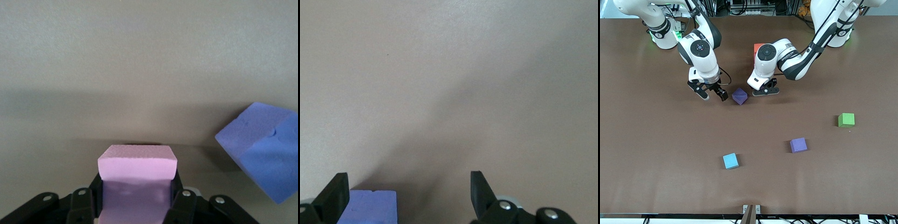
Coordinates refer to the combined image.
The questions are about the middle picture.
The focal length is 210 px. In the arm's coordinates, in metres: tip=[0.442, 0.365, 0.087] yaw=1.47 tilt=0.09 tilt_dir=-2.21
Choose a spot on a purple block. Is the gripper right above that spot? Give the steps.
Purple block: pixel (371, 209)
Spot straight below the gripper: (421, 141)
Gap right in the image: about -0.051 m
Gap up in the image: about -0.062 m
Image right, in the arm's axes = (cos(yaw), sin(yaw)) = (cos(1.47), sin(1.47)) = (0.101, 0.995)
Image up, in the arm's axes = (-sin(yaw), cos(yaw)) = (-0.995, 0.101)
Move = gap right * image right + gap up * image up = -0.051 * (0.101, 0.995) + (-0.062) * (-0.995, 0.101) = (0.057, -0.057) m
Target = tip + move = (0.442, 0.365) + (0.057, -0.057) = (0.499, 0.308) m
Distance to move = sqrt(0.057^2 + (-0.057)^2) = 0.081 m
Lined up (within 0.02 m)? 0.081 >= 0.02, so no
